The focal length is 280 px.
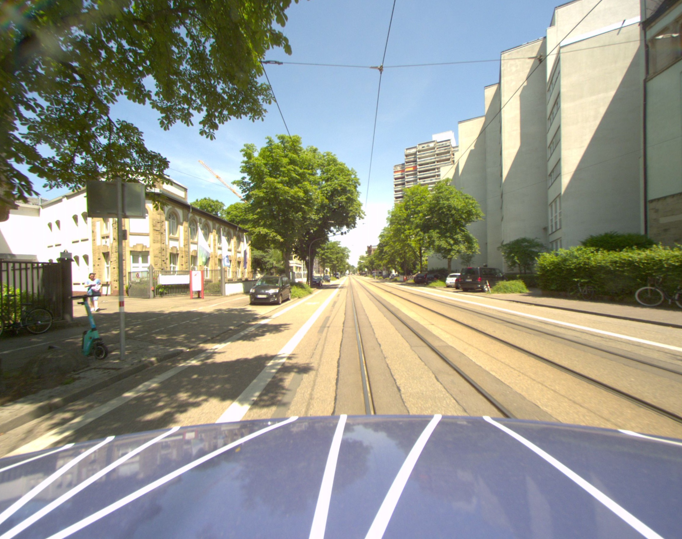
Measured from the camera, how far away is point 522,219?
98.1 feet

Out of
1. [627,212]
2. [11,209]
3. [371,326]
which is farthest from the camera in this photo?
[627,212]

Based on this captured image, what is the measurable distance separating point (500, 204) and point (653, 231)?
21077mm

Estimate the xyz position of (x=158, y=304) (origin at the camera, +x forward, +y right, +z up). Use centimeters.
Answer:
(1541, -1003, -196)

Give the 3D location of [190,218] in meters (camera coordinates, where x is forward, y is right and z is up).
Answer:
(26.36, -14.00, 4.76)

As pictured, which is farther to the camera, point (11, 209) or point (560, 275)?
point (560, 275)

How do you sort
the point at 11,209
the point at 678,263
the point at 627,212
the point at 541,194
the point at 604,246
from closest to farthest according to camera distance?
the point at 11,209 → the point at 678,263 → the point at 604,246 → the point at 627,212 → the point at 541,194

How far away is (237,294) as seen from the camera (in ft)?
70.6

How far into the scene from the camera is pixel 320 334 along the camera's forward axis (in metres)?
7.88

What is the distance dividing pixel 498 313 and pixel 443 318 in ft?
8.66

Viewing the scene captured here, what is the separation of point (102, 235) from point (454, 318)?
25.9 meters

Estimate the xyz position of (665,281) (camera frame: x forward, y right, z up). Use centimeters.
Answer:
(994, 1177, -45)

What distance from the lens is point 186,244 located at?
2528cm

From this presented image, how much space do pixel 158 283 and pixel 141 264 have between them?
15.7 ft

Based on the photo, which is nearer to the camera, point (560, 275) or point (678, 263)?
point (678, 263)

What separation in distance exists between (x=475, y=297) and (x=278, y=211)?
14.6 metres

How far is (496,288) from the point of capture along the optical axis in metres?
19.7

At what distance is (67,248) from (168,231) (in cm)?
1041

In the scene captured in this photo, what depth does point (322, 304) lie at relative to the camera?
15837mm

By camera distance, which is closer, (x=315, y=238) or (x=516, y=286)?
(x=516, y=286)

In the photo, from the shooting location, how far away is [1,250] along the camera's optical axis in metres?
26.3

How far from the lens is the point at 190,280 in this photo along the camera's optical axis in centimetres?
1731

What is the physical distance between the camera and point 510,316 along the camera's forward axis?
966 centimetres
